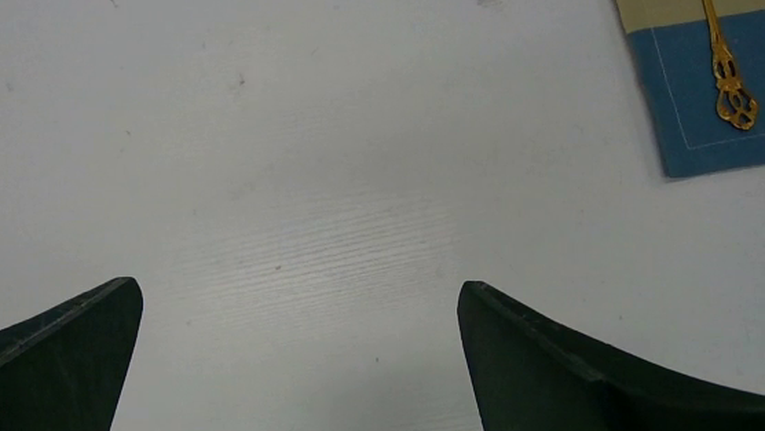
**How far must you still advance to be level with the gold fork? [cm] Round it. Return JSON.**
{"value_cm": 21}

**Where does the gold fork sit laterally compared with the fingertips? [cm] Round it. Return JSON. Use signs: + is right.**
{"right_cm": 29}

